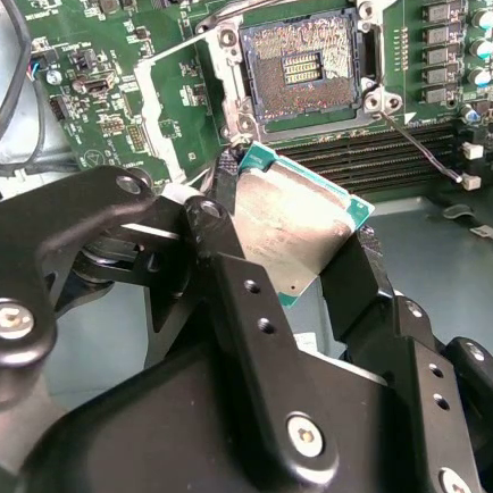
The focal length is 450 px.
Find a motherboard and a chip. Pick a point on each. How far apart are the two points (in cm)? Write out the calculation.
Motherboard: pixel (170, 66), depth ≈ 24.1 cm
Chip: pixel (301, 60), depth ≈ 23.6 cm
Gap in the image plane ≈ 7.0 cm
Depth gap = 24.1 - 23.6 = 0.5 cm
Distance = √(gap in the image plane² + depth gap²) = √(7.0² + 0.5²) = 7.0 cm
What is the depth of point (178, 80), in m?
0.24
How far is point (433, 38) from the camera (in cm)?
22.7
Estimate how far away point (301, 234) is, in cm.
14.7
